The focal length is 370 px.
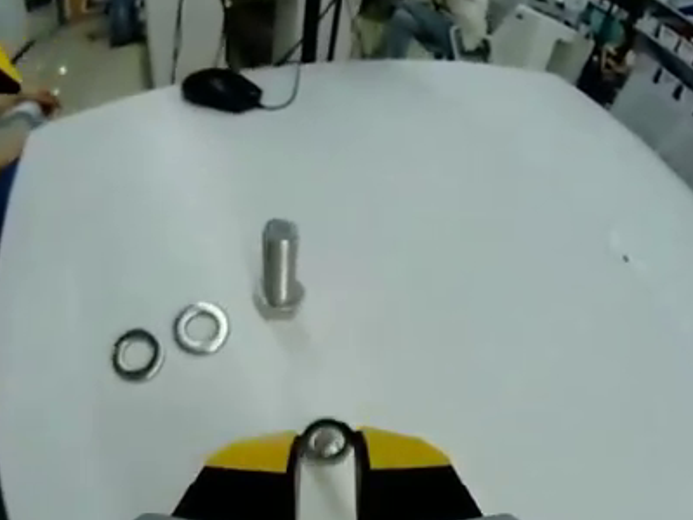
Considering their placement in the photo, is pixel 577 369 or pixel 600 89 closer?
pixel 577 369

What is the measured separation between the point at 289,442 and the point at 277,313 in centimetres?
14.1

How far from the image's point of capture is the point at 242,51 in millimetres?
2063

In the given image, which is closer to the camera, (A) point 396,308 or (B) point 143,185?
(A) point 396,308

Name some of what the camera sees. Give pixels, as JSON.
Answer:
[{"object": "small washer", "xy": [327, 442]}]

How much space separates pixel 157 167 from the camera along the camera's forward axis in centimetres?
31.1

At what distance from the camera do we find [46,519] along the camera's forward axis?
0.375 feet

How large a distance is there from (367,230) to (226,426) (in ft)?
0.60

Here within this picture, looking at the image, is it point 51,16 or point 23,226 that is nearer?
point 23,226

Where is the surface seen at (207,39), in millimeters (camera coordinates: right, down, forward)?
(-722, -1207, 1636)

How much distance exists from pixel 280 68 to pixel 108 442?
518mm

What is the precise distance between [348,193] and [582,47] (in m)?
3.96

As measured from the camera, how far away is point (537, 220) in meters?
0.35

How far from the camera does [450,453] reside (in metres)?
0.19

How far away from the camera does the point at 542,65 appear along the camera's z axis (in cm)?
271.5

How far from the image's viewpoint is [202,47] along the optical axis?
1.67m

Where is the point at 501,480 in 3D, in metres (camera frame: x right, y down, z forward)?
(0.097, 0.131, 0.180)

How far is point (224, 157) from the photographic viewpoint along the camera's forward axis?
33.2 centimetres
